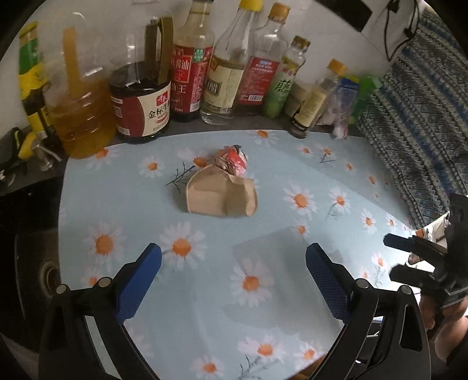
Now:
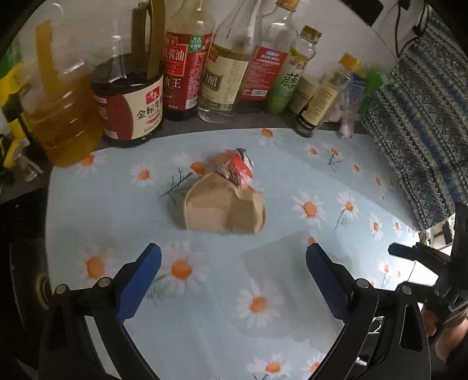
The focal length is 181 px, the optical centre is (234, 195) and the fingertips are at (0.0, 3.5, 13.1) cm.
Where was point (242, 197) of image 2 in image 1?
[236, 182]
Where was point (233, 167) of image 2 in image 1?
[229, 159]
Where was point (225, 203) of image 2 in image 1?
[221, 187]
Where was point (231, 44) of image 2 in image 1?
[229, 55]
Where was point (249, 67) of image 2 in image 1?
[245, 75]
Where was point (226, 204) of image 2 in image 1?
[222, 189]
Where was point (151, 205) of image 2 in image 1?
[158, 192]
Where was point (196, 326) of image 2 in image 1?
[193, 300]
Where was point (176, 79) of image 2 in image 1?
[182, 85]
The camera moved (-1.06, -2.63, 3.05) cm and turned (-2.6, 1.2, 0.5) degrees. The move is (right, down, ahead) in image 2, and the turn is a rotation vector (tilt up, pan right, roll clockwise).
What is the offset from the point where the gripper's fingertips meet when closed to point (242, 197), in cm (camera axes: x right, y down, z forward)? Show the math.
Same point in image 1: (236, 182)
Lens distortion: small
With the camera's turn undone = (236, 182) rotated by (2.6, -1.2, -0.5) degrees = (232, 174)
Parallax in y = 174 - 197 = -23 px
Pixels from centre = 174 - 195 = -21 px
Depth = (focal length × move down - pixels from centre × move ahead) / parallax = (181 × (-2.63) - (-21) × 3.05) / (-23) = (-476.03 - (-64.05)) / (-23) = -411.98 / (-23) = 17.9 cm
Right of the camera = (x - centre x) × depth / focal length = (242 - 234) × 17.9 / 181 = 0.8 cm
Down from the camera = (y - centre y) × depth / focal length = (197 - 195) × 17.9 / 181 = 0.2 cm
Offset = (right, down, depth) - fingertips = (0.8, 0.2, 17.9) - (0.0, 3.5, 13.1) = (0.8, -3.3, 4.8) cm
Between the fingers? no
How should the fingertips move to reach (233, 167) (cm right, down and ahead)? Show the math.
Same point in image 1: (229, 159)
Lens distortion: small
With the camera's turn undone = (229, 159) rotated by (2.6, -1.2, -0.5) degrees = (225, 150)
Parallax in y = 150 - 167 = -17 px
Pixels from centre = 150 - 195 = -45 px
Depth = (focal length × move down - pixels from centre × move ahead) / parallax = (181 × (-2.63) - (-45) × 3.05) / (-17) = (-476.03 - (-137.25)) / (-17) = -338.78 / (-17) = 19.9 cm
Right of the camera = (x - centre x) × depth / focal length = (233 - 234) × 19.9 / 181 = -0.1 cm
Down from the camera = (y - centre y) × depth / focal length = (167 - 195) × 19.9 / 181 = -3.1 cm
Offset = (right, down, depth) - fingertips = (-0.1, -3.1, 19.9) - (0.0, 3.5, 13.1) = (-0.1, -6.6, 6.8) cm
Between the fingers? no
